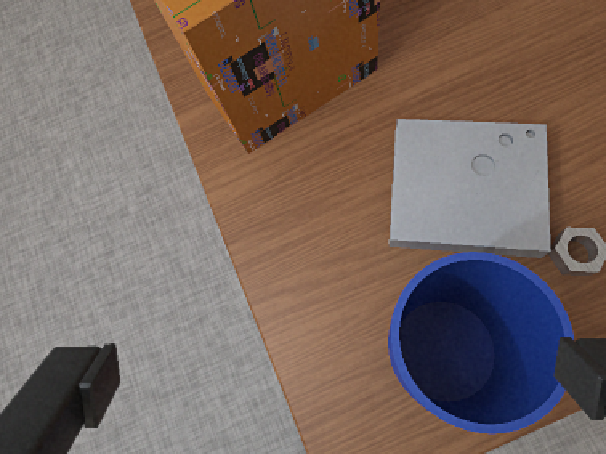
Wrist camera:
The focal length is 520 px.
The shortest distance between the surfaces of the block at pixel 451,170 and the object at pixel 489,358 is 3 cm.
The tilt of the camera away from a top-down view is 17 degrees.
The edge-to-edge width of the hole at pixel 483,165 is 2 cm.
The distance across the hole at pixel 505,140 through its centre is 1 cm.
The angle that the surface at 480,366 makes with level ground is 0 degrees.
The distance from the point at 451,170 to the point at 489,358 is 14 cm.
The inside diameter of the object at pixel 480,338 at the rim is 8 cm.
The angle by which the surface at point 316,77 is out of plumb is 0 degrees.
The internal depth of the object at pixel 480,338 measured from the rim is 13 cm.
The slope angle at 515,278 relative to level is 88 degrees.
